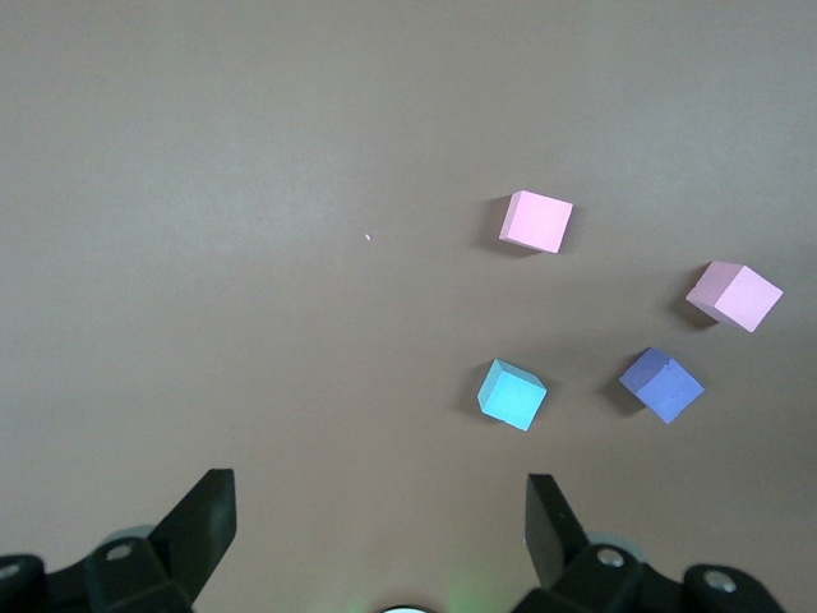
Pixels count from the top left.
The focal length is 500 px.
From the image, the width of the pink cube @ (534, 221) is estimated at 0.070 m.
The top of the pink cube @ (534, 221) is 0.062 m above the table.
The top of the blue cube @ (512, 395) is 0.059 m above the table.
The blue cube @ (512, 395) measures 0.073 m across.
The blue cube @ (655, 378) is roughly 0.080 m across.
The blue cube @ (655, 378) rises 0.059 m from the table.
